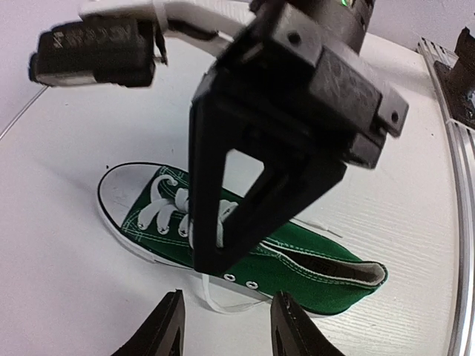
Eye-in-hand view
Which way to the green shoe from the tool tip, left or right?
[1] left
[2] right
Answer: 1
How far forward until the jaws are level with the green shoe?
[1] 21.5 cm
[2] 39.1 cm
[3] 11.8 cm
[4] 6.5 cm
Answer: 3
